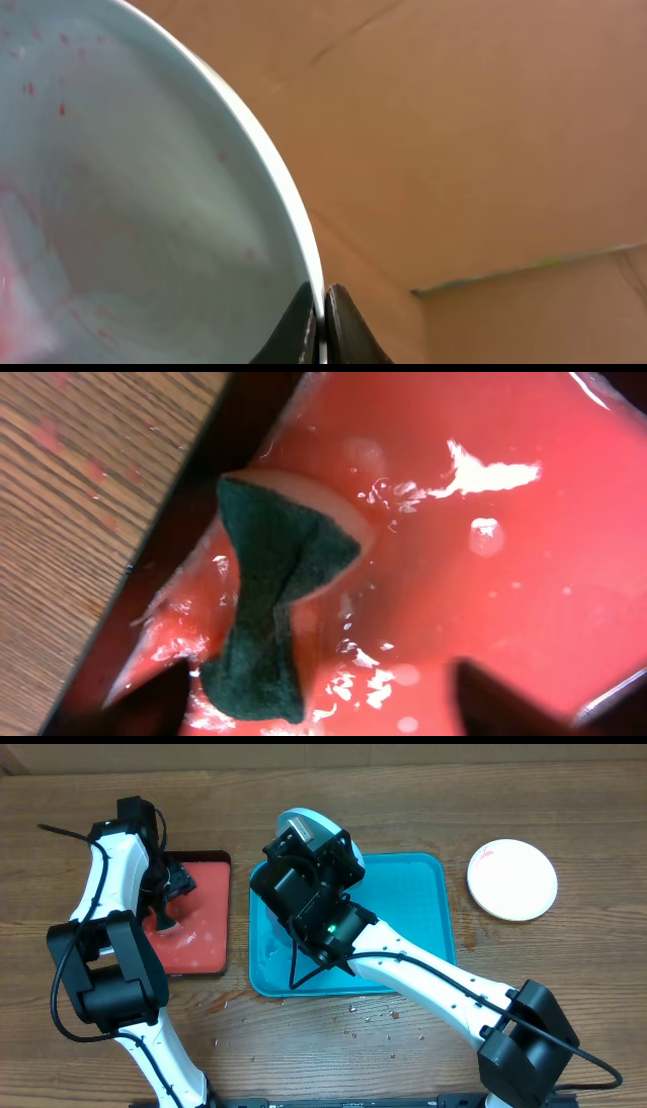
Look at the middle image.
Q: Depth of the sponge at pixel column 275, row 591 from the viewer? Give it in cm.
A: 11.0 cm
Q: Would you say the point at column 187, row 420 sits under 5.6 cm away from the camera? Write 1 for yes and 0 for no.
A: 0
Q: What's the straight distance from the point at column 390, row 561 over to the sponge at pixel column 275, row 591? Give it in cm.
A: 4.6 cm
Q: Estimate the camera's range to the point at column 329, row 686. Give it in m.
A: 0.149 m
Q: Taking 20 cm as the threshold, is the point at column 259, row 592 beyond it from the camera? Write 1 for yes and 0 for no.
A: 0
